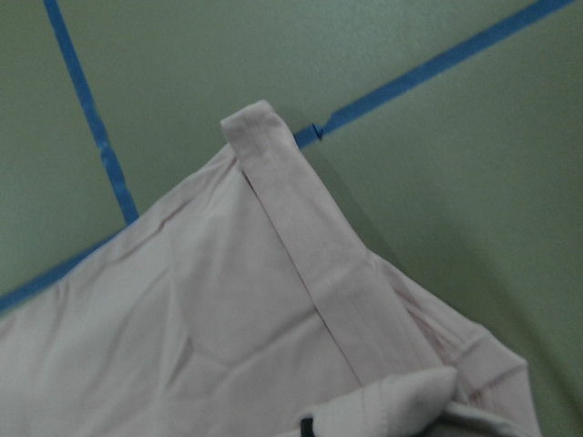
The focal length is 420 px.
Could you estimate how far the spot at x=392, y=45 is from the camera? From where the picture was taken, the spot at x=392, y=45 is about 24.1 cm away.
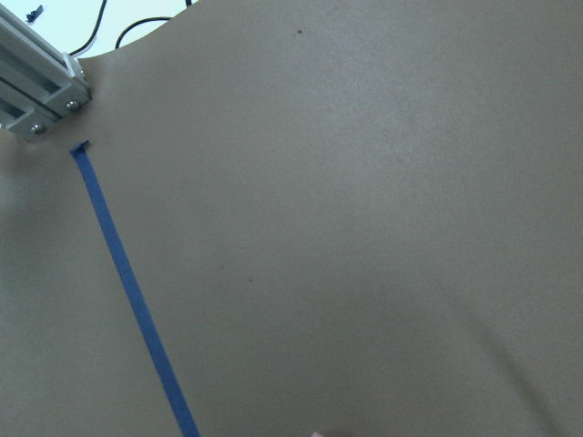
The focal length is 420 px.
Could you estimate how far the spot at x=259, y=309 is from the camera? From where the picture was taken, the spot at x=259, y=309 is about 25.7 cm away.
